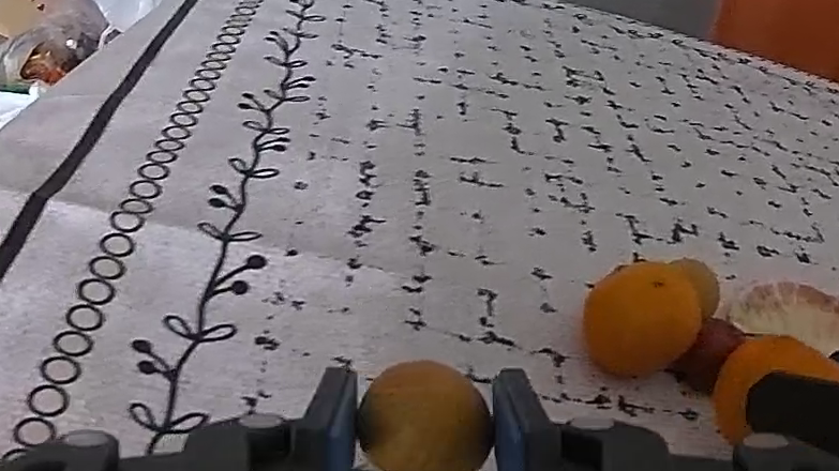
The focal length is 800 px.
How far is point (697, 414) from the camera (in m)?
0.239
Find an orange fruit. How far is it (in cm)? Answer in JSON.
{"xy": [642, 317], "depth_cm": 22.9}
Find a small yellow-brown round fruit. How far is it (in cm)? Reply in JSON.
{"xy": [422, 423], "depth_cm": 13.2}
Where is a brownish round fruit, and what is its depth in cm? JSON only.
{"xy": [702, 355], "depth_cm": 24.4}
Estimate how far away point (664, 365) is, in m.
0.238
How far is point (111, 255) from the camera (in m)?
0.230
